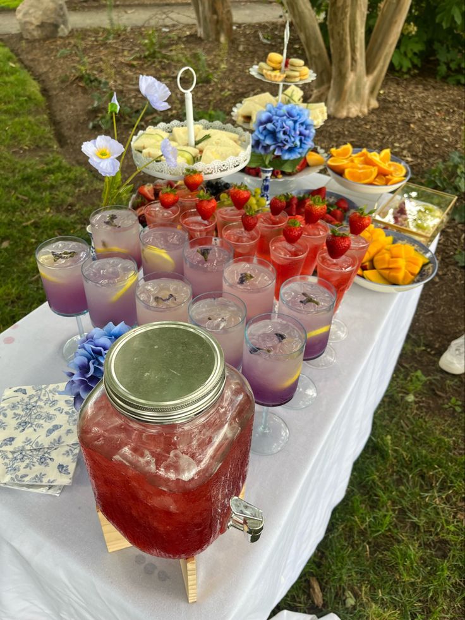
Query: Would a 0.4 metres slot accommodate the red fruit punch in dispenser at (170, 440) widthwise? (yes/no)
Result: Yes.
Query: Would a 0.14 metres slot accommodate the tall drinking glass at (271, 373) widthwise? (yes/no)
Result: Yes.
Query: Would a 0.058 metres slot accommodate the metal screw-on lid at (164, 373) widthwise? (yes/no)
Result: No.
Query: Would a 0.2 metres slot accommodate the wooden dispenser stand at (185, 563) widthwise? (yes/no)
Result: Yes.
